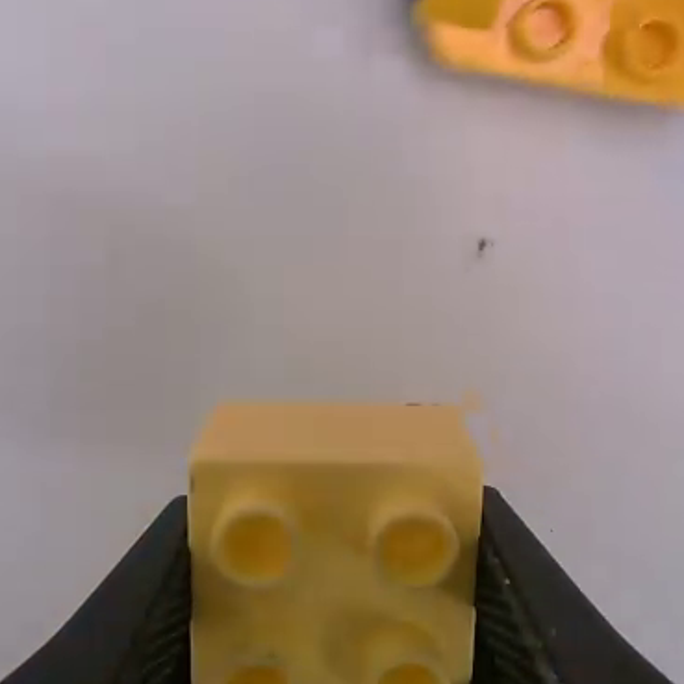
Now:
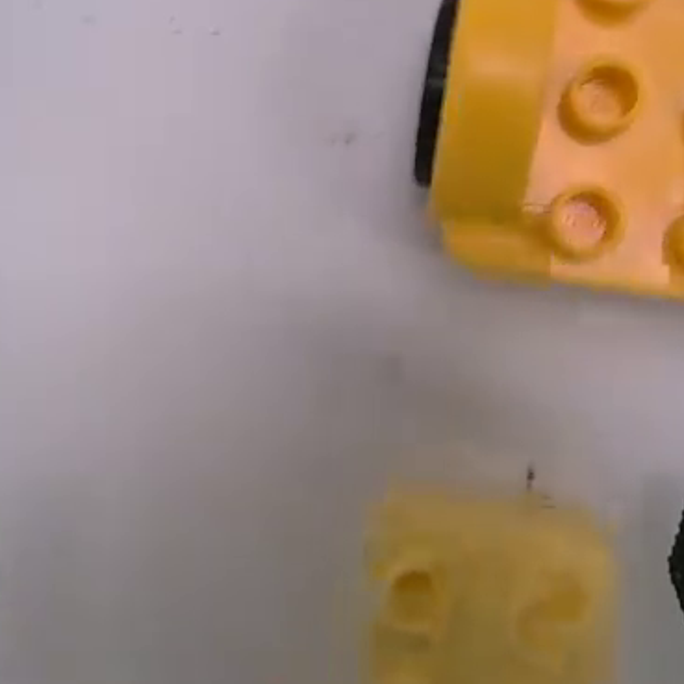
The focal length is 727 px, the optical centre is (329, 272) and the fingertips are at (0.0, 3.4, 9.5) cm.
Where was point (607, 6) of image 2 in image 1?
out of view
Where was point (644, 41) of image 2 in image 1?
out of view
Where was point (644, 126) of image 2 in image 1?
out of view
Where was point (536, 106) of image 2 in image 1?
out of view
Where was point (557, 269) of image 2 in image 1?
[520, 69]
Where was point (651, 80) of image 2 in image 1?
out of view
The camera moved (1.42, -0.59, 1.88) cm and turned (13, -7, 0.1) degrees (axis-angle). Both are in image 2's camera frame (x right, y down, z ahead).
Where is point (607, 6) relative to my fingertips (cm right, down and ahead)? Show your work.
Match in image 1: out of view, so can't triangulate
Estimated depth: about 8.9 cm
Right of the camera = (x - centre x) * depth / focal length = (607 - 329) * 8.9 / 727 = 3.4 cm
Down from the camera = (y - centre y) * depth / focal length = (6 - 272) * 8.9 / 727 = -3.3 cm
From the fingertips = (right, down, depth) - fingertips = (3.4, -3.3, 8.9) - (0.0, 3.4, 9.5) = (3.4, -6.7, -0.6) cm
Is that point where the fingertips would close? no
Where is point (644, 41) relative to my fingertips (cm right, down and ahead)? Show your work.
Match in image 1: out of view, so can't triangulate
Estimated depth: about 9.0 cm
Right of the camera = (x - centre x) * depth / focal length = (644 - 329) * 9.0 / 727 = 3.9 cm
Down from the camera = (y - centre y) * depth / focal length = (41 - 272) * 9.0 / 727 = -2.9 cm
From the fingertips = (right, down, depth) - fingertips = (3.9, -2.9, 9.0) - (0.0, 3.4, 9.5) = (3.9, -6.3, -0.5) cm
Is that point where the fingertips would close? no
